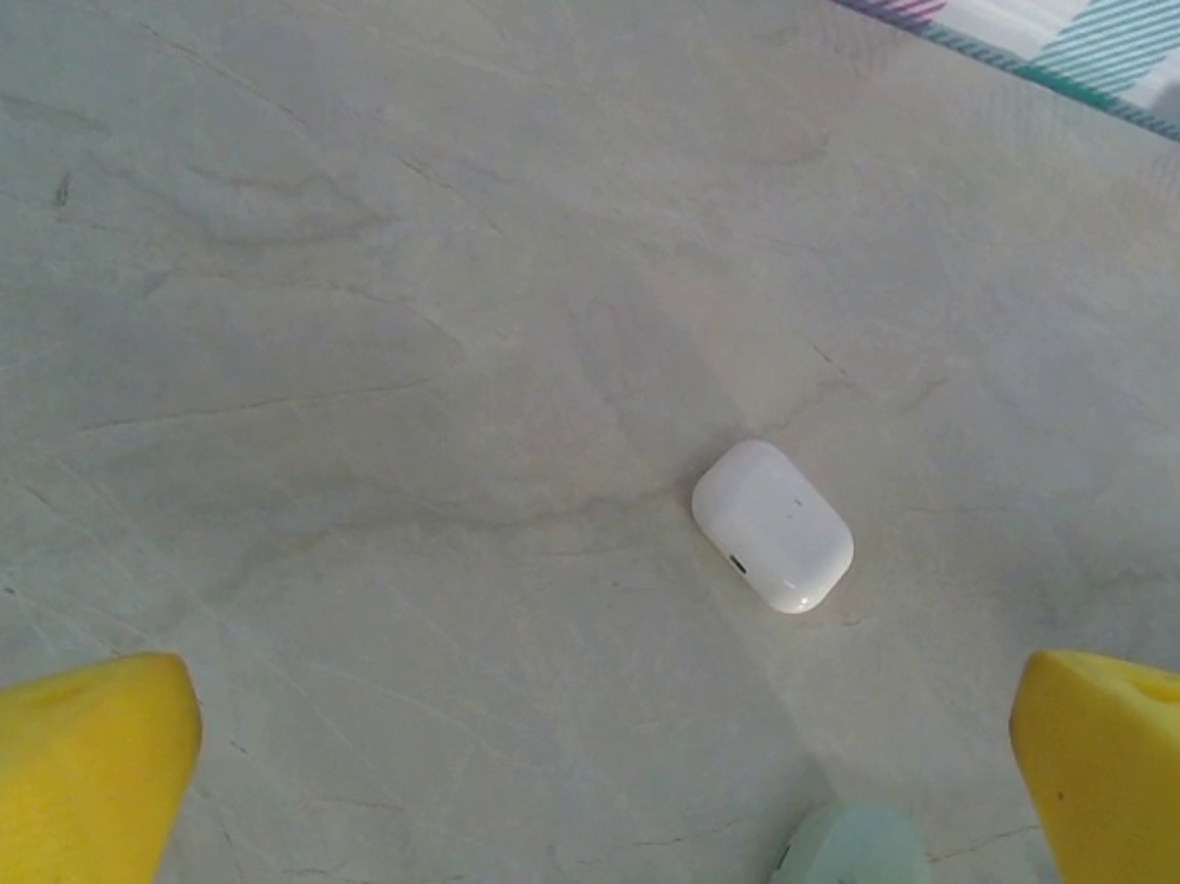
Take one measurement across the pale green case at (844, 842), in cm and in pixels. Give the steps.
Real size ≈ 4.2 cm
Opposite edges: (788, 842), (922, 842)
Size in pixels = 922 - 788 = 134 px
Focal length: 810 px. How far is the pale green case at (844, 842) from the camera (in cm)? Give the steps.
Depth = focal length × real size / size in pixels = 810 × 4.2 / 134 = 25.4 cm
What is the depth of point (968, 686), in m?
0.31
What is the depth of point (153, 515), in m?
0.23
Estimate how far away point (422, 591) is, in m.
0.25
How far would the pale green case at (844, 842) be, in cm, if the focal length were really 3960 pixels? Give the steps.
Depth = focal length × real size / size in pixels = 3960 × 4.2 / 134 = 124.1 cm
